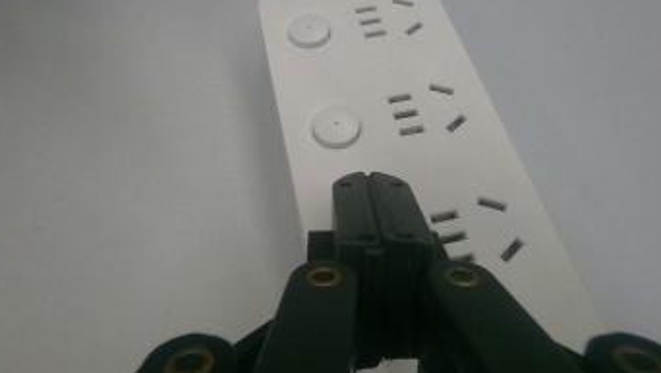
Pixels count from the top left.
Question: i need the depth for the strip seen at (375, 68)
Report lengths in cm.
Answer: Around 14.2 cm.

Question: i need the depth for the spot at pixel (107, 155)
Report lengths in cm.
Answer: Around 16.3 cm.

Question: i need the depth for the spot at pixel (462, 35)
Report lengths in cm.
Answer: Around 19.5 cm.

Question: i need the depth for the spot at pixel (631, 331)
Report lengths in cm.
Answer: Around 13.5 cm.

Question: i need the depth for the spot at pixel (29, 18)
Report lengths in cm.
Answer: Around 19.7 cm.

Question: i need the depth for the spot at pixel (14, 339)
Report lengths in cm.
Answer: Around 13.1 cm.

